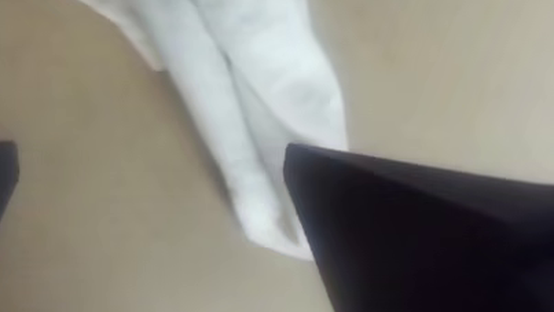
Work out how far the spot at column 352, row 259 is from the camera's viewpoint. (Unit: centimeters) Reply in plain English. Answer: The spot at column 352, row 259 sits 9.0 cm from the camera.
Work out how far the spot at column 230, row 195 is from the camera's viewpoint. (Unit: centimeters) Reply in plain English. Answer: The spot at column 230, row 195 sits 18.0 cm from the camera.
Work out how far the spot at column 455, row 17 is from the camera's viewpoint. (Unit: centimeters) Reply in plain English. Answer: The spot at column 455, row 17 sits 21.1 cm from the camera.
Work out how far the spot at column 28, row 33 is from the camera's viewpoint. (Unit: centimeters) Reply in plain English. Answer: The spot at column 28, row 33 sits 15.9 cm from the camera.
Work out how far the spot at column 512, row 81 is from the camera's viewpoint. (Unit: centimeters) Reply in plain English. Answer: The spot at column 512, row 81 sits 22.0 cm from the camera.
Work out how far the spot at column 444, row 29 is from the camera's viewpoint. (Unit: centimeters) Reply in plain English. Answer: The spot at column 444, row 29 sits 20.9 cm from the camera.
